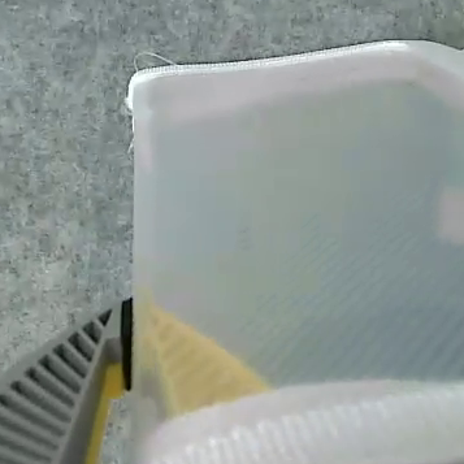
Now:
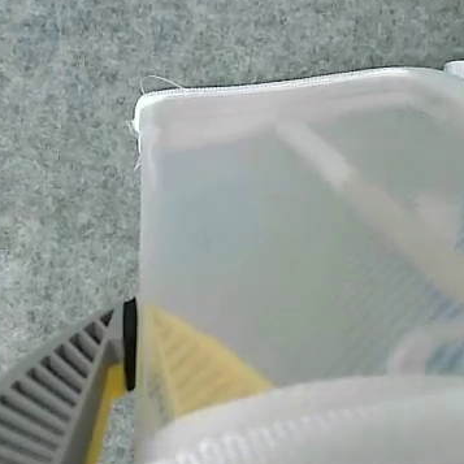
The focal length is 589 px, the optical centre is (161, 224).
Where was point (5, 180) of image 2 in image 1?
[45, 182]
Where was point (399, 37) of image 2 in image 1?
[441, 29]
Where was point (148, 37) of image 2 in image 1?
[185, 38]
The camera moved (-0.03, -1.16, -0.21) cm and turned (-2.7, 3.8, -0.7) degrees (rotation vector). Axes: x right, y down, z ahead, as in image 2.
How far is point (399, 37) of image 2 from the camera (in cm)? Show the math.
Same point in image 1: (441, 29)
Lens distortion: small
Without the rotation = (441, 29) rotated by (2.7, -3.8, 0.7) degrees = (401, 7)
Shift in y = 7 − 37 = -30 px
Pixels from centre = 7 − 224 = -217 px
Depth = (focal length × move down − pixels from centre × move ahead) / shift = (589 × (-1.16) − (-217) × (-0.21)) / (-30) = (-683.24 − 45.57) / (-30) = -728.81 / (-30) = 24.3 cm
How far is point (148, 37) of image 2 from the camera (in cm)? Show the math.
Same point in image 1: (185, 38)
Lens distortion: small
Without the rotation = (185, 38) rotated by (2.7, -3.8, 0.7) degrees = (148, 7)
Shift in y = 7 − 37 = -30 px
Pixels from centre = 7 − 224 = -217 px
Depth = (focal length × move down − pixels from centre × move ahead) / shift = (589 × (-1.16) − (-217) × (-0.21)) / (-30) = (-683.24 − 45.57) / (-30) = -728.81 / (-30) = 24.3 cm
